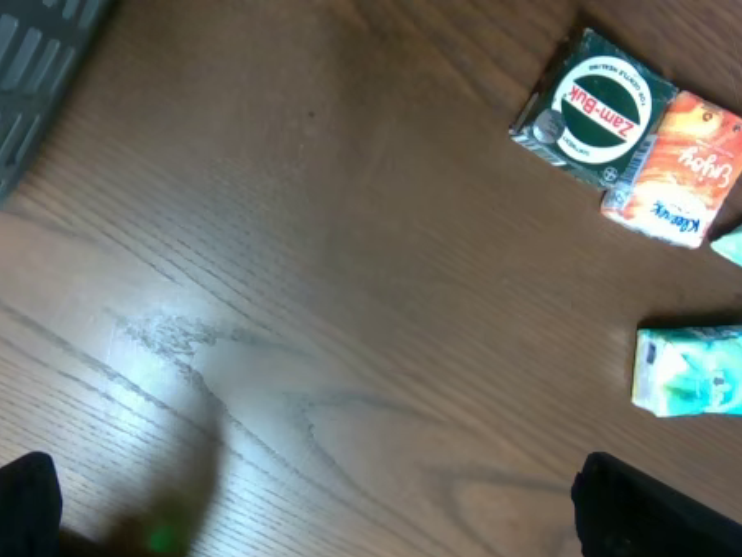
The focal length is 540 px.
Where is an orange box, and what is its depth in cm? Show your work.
Location: (664, 199)
Endpoints: (641, 146), (726, 196)
Size in the image = sqrt((726 - 641)**2 + (196 - 146)**2) = 99 px
Actual size ~ 5.4 cm
Distance = focal length * actual size / size in the image = 540 * 5.4 / 99 = 29.5 cm
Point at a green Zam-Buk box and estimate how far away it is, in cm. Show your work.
Location: (598, 101)
Endpoints: (543, 79), (647, 145)
Size in the image = sqrt((647 - 543)**2 + (145 - 79)**2) = 123 px
Actual size ~ 6.8 cm
Distance = focal length * actual size / size in the image = 540 * 6.8 / 123 = 29.9 cm
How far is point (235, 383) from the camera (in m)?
0.342
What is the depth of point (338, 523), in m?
0.367
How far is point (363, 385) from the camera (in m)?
0.345
